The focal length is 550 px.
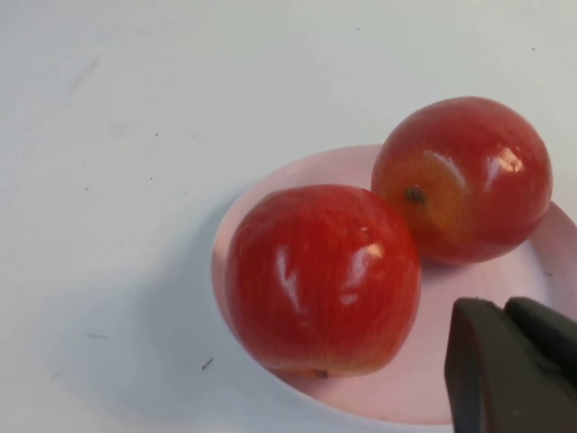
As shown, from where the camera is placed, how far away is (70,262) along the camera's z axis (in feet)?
0.988

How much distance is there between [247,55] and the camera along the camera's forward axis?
0.478 metres

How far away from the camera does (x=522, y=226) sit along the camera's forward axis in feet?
0.802

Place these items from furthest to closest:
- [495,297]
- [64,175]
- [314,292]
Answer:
[64,175] → [495,297] → [314,292]

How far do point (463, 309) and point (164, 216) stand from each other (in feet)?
0.807

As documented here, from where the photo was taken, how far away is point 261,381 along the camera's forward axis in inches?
9.57

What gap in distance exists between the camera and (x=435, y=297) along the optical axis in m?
0.274

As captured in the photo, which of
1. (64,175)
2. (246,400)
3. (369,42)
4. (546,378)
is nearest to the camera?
(546,378)

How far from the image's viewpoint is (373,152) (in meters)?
0.339

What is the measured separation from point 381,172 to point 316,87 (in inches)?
7.55

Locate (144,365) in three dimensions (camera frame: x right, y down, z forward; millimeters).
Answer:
(-64, 63, 251)

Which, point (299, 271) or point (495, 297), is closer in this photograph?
point (299, 271)

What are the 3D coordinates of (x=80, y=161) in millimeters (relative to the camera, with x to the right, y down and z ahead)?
(-137, -45, 370)

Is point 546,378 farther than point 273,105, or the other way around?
point 273,105

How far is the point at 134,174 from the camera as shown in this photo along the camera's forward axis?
358mm

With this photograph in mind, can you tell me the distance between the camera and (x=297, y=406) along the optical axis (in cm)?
23.3

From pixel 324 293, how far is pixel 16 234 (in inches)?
8.38

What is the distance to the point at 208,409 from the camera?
234 millimetres

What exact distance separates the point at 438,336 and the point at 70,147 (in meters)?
0.275

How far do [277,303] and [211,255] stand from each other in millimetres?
95

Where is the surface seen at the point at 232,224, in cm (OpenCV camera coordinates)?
(-2.9, -0.3, 29.8)

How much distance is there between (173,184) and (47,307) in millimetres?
110
